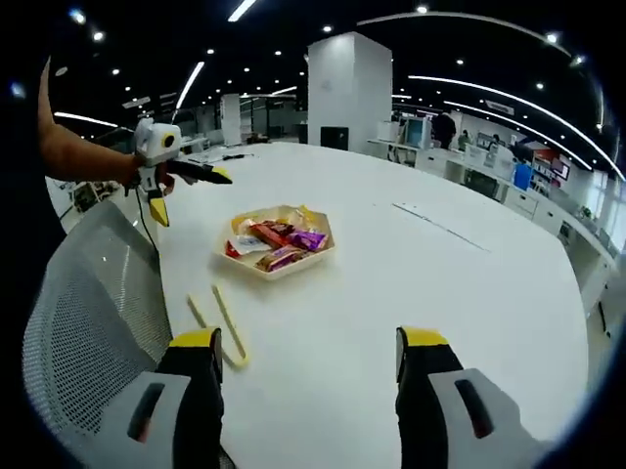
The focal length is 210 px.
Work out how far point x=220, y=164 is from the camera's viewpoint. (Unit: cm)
Roughly 104.5 cm.

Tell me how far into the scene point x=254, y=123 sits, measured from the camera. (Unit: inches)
About 221.5 in from the camera.

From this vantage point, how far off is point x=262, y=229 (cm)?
Its depth is about 36.1 cm.

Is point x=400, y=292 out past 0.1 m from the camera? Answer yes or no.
Yes

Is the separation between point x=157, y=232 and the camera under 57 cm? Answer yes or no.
Yes

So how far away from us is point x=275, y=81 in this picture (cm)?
It's about 481.7 cm away.

